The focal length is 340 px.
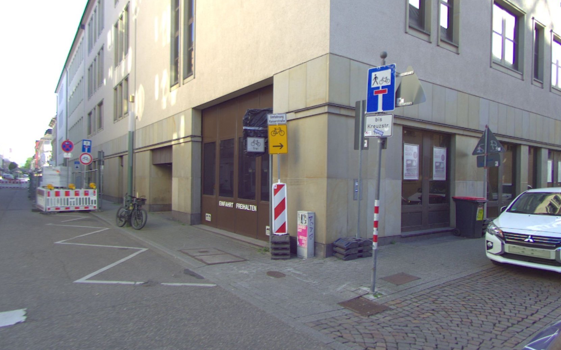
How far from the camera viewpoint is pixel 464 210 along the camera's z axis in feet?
30.1

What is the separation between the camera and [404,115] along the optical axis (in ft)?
26.3

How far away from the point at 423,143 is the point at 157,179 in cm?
1210

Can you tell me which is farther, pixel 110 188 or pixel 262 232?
pixel 110 188

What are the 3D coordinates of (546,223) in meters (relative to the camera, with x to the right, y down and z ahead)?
(4.47, 0.79, 5.84)

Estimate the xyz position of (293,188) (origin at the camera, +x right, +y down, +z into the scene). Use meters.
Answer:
(0.29, 0.31, 7.57)

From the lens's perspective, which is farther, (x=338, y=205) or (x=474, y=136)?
(x=474, y=136)

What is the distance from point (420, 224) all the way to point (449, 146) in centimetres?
256

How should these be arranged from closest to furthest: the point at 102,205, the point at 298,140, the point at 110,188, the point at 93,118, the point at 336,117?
the point at 336,117 < the point at 298,140 < the point at 102,205 < the point at 110,188 < the point at 93,118

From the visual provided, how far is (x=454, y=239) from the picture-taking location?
840 cm

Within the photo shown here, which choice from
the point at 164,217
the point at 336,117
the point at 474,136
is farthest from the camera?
the point at 164,217

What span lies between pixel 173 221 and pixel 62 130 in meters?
46.3

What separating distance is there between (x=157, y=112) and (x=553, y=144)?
16.1m

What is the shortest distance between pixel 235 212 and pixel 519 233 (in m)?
7.04

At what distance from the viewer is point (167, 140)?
45.5 feet

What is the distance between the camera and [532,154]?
12.6 metres

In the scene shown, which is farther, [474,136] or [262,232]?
[474,136]

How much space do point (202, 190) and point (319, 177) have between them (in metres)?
6.40

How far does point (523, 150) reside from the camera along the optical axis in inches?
473

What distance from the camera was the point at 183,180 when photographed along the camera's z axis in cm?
1255

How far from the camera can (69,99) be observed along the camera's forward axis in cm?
4259

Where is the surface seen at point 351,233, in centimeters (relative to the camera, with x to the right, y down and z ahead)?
(149, 119, 714)

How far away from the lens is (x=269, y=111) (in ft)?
29.6
